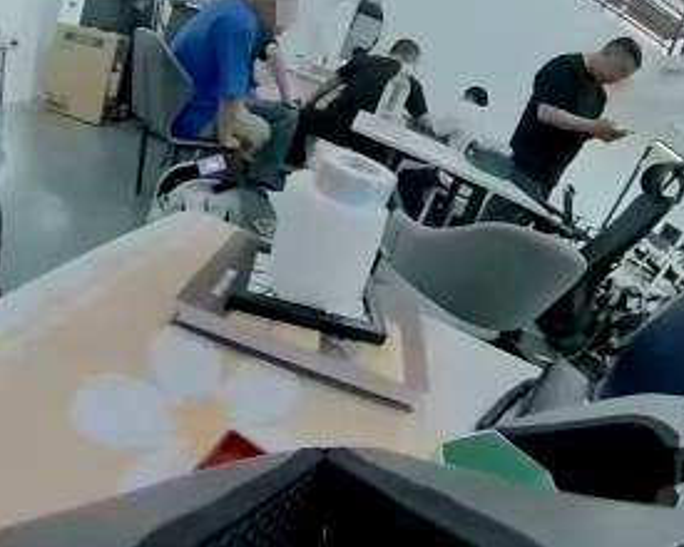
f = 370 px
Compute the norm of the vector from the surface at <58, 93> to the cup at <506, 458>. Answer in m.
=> 3.18
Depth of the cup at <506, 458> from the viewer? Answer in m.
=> 0.15
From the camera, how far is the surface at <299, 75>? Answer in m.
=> 2.48
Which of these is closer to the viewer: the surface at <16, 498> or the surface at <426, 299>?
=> surface at <16, 498>
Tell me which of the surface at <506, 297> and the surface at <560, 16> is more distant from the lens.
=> surface at <560, 16>
